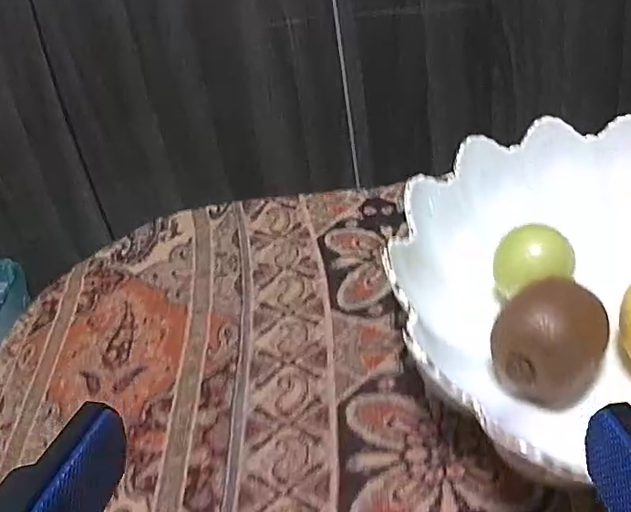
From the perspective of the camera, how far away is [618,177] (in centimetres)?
34.3

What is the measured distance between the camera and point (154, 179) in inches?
31.36

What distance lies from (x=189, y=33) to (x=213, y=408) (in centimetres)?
53.2

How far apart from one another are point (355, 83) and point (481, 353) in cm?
51.3

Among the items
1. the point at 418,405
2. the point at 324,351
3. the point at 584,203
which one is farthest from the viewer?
the point at 584,203

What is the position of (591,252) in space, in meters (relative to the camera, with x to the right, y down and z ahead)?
(0.177, -0.002, 0.330)

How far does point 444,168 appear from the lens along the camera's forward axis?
78.3 cm

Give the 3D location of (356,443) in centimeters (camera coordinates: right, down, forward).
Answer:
(1.9, 9.2, 26.5)

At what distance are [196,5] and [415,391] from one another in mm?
562

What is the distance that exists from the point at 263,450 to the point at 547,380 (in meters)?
0.142

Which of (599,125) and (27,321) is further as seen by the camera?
(599,125)

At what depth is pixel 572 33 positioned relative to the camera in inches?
25.66

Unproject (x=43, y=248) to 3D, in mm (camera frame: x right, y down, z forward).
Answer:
(-462, -12, 872)

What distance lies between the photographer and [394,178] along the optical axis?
79.3 cm

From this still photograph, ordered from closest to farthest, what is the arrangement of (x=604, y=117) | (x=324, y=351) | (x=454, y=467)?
(x=454, y=467), (x=324, y=351), (x=604, y=117)

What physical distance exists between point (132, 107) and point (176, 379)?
20.61 inches

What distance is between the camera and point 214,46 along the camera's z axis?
677mm

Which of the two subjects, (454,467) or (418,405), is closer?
(454,467)

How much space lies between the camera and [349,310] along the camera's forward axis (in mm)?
339

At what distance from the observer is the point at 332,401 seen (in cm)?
28.8

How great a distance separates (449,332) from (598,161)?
0.179 metres

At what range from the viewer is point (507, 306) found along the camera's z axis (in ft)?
0.818

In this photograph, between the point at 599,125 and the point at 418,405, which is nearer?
the point at 418,405
